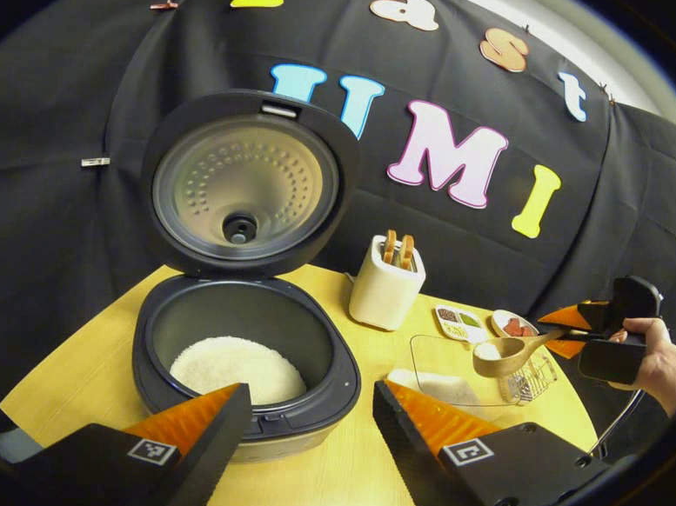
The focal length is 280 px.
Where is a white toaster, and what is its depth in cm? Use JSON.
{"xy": [384, 288], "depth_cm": 54.6}
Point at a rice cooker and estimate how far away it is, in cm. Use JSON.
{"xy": [244, 368], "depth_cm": 32.3}
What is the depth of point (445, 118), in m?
0.667
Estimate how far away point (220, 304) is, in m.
0.345
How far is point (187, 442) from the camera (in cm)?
7.5
